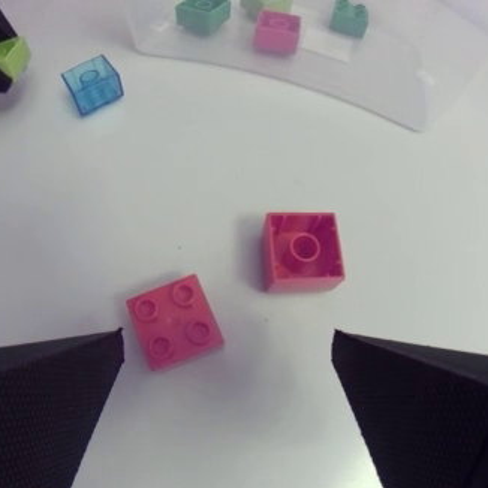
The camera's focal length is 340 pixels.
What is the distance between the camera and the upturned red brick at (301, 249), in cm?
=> That's 15.0 centimetres.
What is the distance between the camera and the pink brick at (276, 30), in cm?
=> That's 17.3 centimetres.
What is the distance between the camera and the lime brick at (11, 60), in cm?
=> That's 15.3 centimetres.
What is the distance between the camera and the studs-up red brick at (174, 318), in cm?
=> That's 13.4 centimetres.
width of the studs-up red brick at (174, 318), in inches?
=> 1.3 inches or so.
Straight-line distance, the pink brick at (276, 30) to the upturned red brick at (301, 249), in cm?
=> approx 13.5 centimetres
